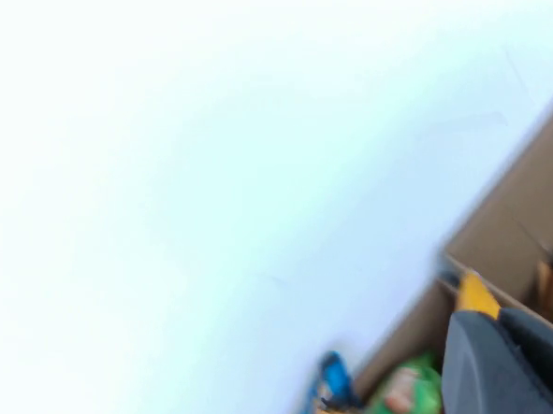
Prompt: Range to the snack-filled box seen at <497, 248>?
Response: About 66 centimeters.

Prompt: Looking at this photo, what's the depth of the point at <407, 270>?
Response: About 60 centimeters.

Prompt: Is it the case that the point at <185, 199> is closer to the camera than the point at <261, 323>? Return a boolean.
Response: True

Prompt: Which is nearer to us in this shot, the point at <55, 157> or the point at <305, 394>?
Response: The point at <55, 157>.

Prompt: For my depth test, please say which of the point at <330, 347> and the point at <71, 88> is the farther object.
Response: The point at <330, 347>.

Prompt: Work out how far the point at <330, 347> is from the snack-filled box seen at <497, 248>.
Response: About 24 centimeters.

